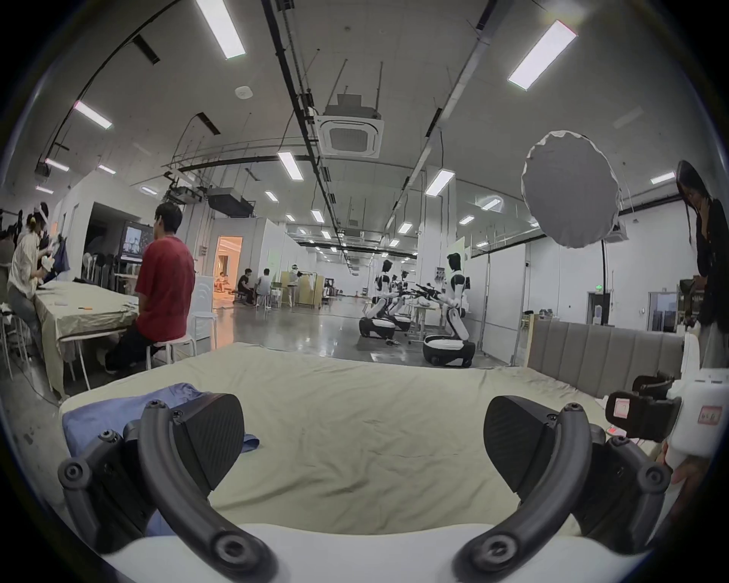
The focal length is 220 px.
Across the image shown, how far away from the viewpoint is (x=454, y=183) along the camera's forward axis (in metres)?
6.379

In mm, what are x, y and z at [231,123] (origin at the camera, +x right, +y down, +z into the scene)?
(-3672, -4681, 3971)

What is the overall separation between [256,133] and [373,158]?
3775mm

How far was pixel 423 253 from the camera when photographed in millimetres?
6557

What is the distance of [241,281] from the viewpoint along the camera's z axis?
643.1 centimetres

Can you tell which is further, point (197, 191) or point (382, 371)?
point (197, 191)

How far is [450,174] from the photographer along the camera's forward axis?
3805 millimetres

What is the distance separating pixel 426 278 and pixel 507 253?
11.823 feet

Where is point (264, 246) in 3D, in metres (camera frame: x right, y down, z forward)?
(-3.516, -1.617, 6.916)

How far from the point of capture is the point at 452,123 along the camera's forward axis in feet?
13.051

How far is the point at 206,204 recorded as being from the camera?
6.021 meters

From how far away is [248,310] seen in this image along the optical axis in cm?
574.6

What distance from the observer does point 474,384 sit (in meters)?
0.925

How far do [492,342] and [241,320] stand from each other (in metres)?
5.135

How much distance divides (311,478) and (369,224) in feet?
30.265

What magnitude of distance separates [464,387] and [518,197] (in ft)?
29.071

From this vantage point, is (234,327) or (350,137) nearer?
(350,137)

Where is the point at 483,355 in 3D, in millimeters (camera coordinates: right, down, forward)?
(2106, 1127, 3354)

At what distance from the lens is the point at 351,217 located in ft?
29.416

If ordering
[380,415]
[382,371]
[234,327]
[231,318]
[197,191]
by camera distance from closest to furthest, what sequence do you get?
1. [380,415]
2. [382,371]
3. [234,327]
4. [231,318]
5. [197,191]

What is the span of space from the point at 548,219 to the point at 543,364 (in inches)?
42.32

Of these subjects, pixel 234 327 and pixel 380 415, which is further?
pixel 234 327

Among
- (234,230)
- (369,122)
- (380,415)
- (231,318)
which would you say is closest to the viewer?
(380,415)
